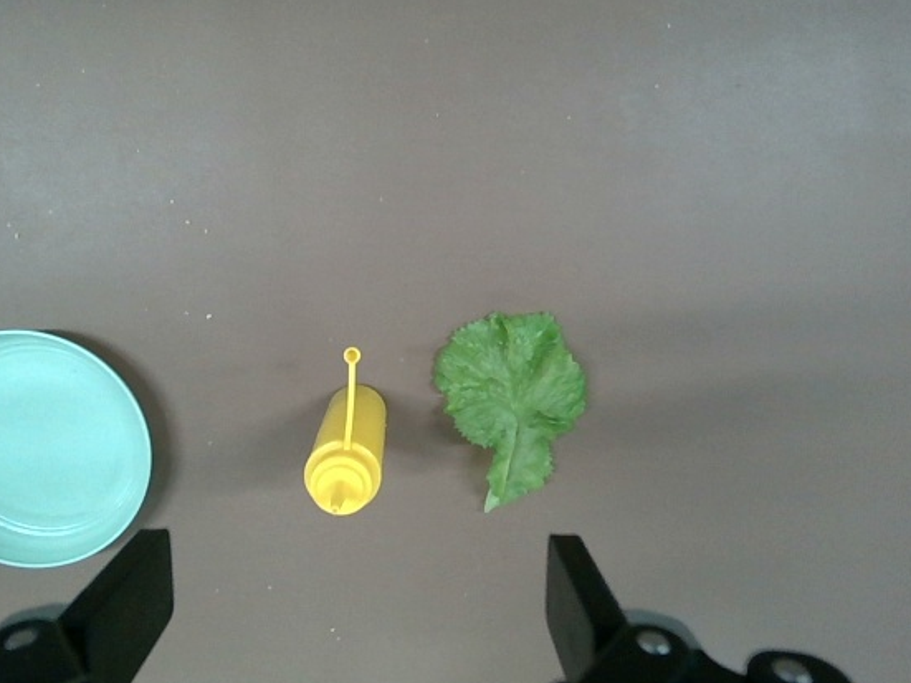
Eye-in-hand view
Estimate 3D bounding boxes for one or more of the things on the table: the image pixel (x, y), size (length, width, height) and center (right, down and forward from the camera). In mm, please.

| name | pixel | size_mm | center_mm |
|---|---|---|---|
| yellow plastic bottle | [343, 472] | [67, 45, 160] | [-68, 54, 450] |
| green leaf | [511, 386] | [150, 109, 23] | [51, 52, 530] |

